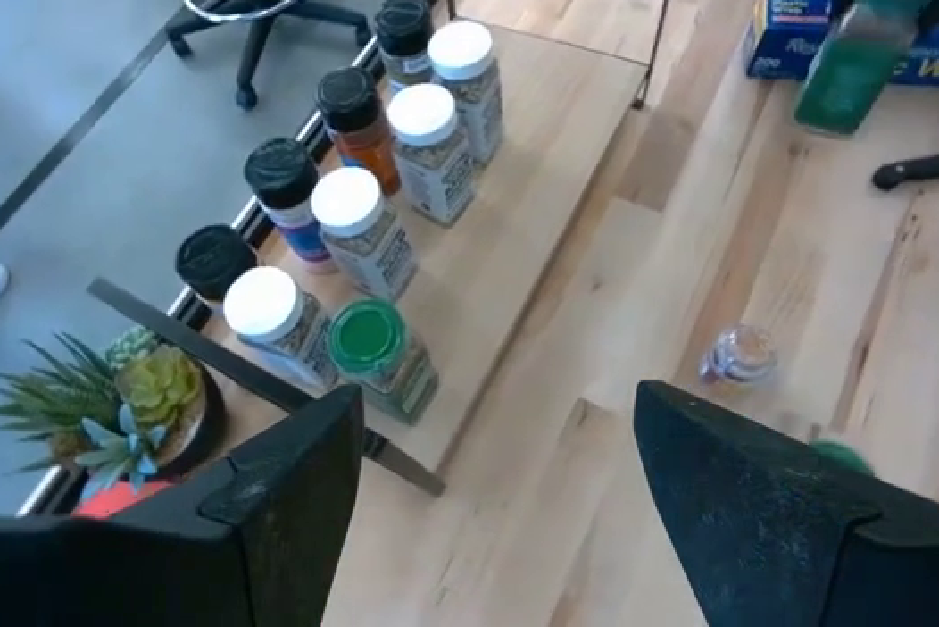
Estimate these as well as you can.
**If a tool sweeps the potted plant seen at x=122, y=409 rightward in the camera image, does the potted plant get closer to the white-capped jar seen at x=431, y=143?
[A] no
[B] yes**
[B]

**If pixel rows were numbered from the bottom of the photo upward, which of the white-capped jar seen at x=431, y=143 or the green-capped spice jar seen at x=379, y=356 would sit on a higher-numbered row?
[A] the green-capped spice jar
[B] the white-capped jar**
[B]

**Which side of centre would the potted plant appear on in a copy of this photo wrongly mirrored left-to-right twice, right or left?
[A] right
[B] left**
[B]

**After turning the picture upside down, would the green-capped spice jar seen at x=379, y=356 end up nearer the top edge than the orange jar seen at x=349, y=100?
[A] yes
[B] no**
[A]

